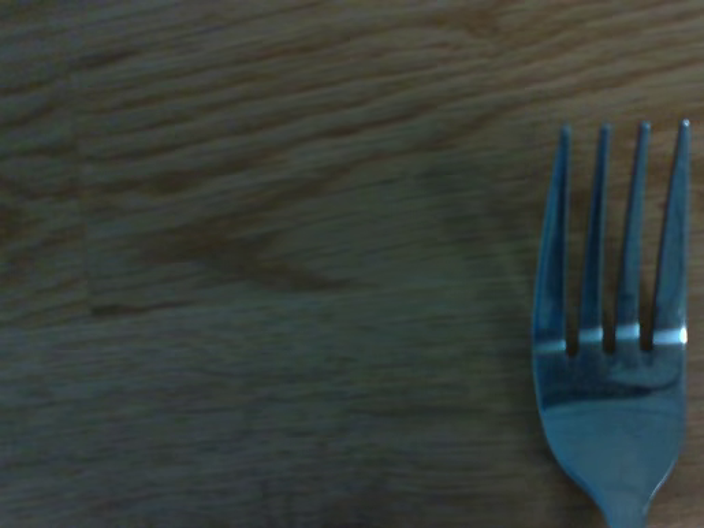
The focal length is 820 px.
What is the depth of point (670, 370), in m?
0.146
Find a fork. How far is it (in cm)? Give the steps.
Location: (611, 409)
Edges: (537, 386), (684, 388)
Span in pixels = √((684 - 537)² + (388 - 386)²) = 147 px
Physical span ≈ 2.6 cm
Depth = focal length · physical span / span in pixels = 820 · 2.6 / 147 = 14.5 cm
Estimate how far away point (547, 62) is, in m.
0.158
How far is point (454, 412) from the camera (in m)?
0.153
